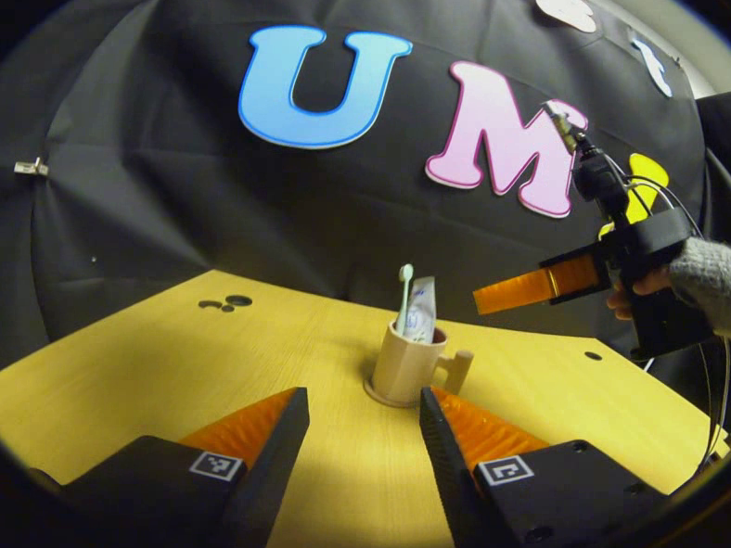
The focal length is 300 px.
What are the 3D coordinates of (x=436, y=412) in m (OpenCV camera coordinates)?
(0.032, 0.072, 0.119)

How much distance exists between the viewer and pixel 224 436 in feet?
0.296

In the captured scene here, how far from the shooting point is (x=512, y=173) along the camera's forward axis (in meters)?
0.503

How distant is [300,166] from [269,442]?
1.702ft

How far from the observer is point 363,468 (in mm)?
219

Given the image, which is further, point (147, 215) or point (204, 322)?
point (147, 215)

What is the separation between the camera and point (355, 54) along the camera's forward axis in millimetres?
416

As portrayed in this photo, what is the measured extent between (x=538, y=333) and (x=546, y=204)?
0.389 meters

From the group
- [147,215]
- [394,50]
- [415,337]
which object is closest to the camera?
[415,337]

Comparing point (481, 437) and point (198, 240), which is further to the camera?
point (198, 240)

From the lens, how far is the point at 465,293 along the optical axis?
624 millimetres

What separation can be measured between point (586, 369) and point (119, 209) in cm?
111.3

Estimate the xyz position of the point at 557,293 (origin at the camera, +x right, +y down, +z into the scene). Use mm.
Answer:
(162, 21, 214)

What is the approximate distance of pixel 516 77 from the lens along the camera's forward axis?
430 mm

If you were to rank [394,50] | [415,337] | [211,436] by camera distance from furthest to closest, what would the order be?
[394,50] > [415,337] > [211,436]

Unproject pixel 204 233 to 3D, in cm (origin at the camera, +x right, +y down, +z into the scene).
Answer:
(-34.5, -9.6, 56.4)

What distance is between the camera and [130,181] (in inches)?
18.28

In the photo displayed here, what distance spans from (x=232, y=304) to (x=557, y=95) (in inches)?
33.00

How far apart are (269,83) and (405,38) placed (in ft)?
0.953

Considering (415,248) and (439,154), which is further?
(415,248)

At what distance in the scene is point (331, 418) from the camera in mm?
286

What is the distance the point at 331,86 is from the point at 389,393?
569 millimetres

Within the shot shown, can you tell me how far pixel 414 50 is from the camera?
416 millimetres
